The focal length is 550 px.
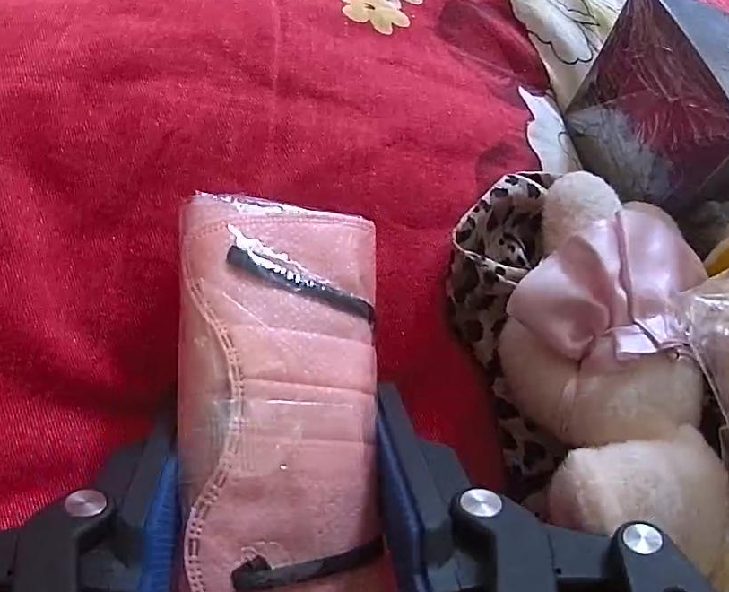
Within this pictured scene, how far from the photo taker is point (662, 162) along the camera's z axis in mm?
149

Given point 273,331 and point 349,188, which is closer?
point 273,331

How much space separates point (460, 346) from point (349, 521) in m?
0.056

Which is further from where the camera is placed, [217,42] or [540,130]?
[540,130]

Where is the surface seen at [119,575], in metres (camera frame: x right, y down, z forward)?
(-0.033, 0.041, 0.066)

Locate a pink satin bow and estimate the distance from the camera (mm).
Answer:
(606, 339), 109 mm

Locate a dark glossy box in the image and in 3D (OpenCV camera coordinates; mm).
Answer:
(678, 97), at (97, -56, 139)

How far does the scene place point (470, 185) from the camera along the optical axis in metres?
0.152

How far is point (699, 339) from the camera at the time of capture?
0.103 metres

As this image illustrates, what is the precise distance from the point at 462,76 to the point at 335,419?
125mm

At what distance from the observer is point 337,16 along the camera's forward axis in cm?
16.3

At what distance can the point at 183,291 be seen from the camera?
104mm

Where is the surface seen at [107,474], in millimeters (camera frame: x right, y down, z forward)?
(-43, 31, 83)

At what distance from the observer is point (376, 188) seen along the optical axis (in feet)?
0.461

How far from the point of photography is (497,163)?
159mm

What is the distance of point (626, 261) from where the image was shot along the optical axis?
0.113 metres

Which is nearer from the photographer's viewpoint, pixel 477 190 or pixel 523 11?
pixel 477 190

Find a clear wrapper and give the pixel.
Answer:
(279,393)

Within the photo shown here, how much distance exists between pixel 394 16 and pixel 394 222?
0.083m

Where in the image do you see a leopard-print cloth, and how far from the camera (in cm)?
(499, 240), 13.3 cm

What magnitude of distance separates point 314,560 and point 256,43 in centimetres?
13.4
